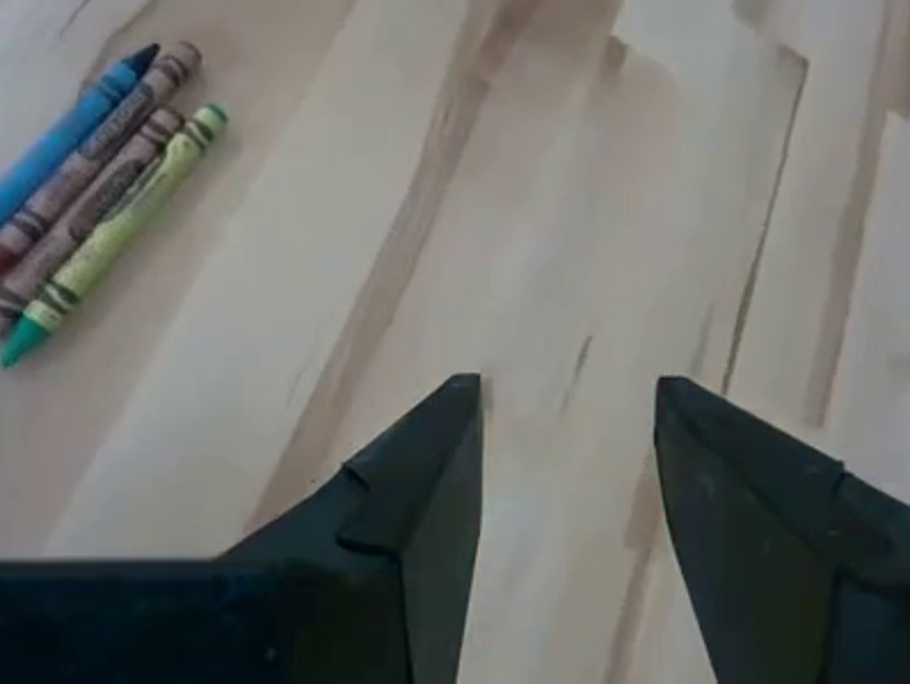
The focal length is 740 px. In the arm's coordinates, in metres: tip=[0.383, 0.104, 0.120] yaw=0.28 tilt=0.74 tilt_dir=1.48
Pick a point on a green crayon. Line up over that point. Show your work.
Green crayon: pixel (126, 223)
Where the gripper would land: (411, 474)
Offset right in the image ≈ -0.086 m
Offset up in the image ≈ 0.065 m
Image right, in the arm's axes = (cos(yaw), sin(yaw)) = (cos(0.28), sin(0.28)) = (0.961, 0.276)
Image up, in the arm's axes = (-sin(yaw), cos(yaw)) = (-0.276, 0.961)
Move = offset right × image right + offset up × image up = -0.086 × (0.961, 0.276) + 0.065 × (-0.276, 0.961) = (-0.101, 0.039) m
Goal = tip + move = (0.383, 0.104) + (-0.101, 0.039) = (0.282, 0.143) m
Length of the move = √((-0.101)² + 0.039²) = 0.108 m
Lined up before moving (within 0.02 m)? 0.108 ≥ 0.02, so no
